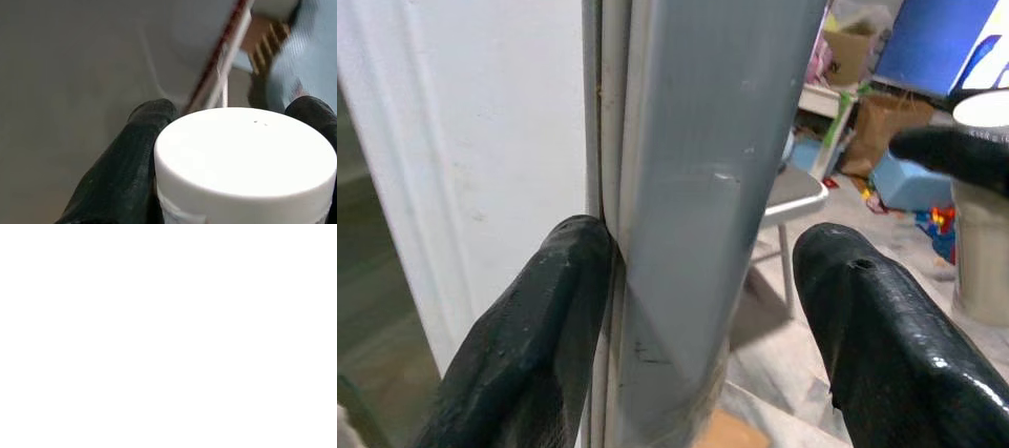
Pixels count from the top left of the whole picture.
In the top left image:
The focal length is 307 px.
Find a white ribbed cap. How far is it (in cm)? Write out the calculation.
Position in the image: (245, 177)
Opposite edges: (157, 193), (332, 193)
Size in pixels = 332 − 157 = 175 px
Actual size ≈ 3.4 cm
Depth = focal length × actual size ÷ size in pixels = 307 × 3.4 ÷ 175 = 6.0 cm
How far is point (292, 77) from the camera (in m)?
0.66
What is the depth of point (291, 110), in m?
0.10
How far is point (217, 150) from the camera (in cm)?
6.3
